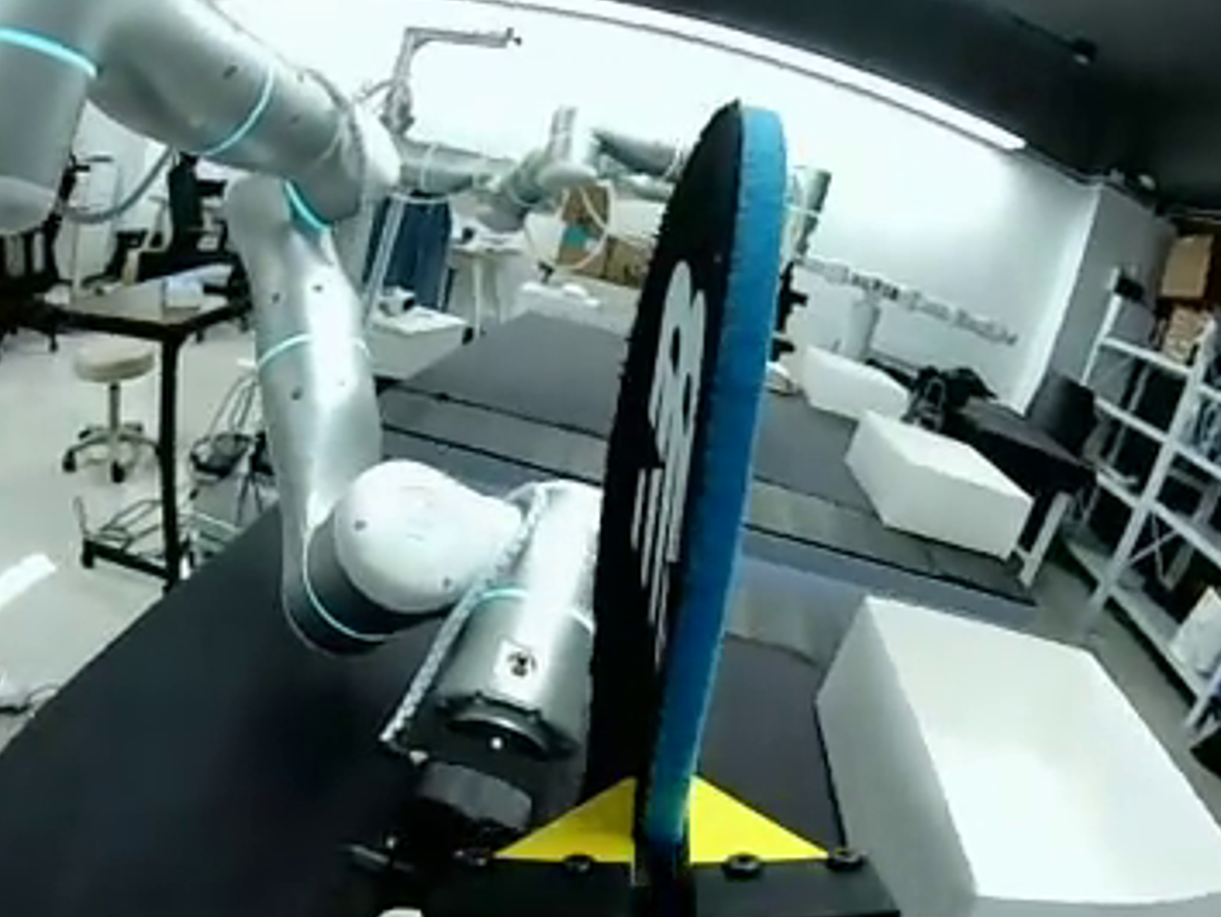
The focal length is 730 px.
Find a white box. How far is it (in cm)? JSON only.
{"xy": [846, 391], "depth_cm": 229.9}
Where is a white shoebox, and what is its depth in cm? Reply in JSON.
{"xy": [1046, 849], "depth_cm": 40.1}
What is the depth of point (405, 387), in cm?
135.3
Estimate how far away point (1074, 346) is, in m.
4.306
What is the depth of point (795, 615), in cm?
93.0
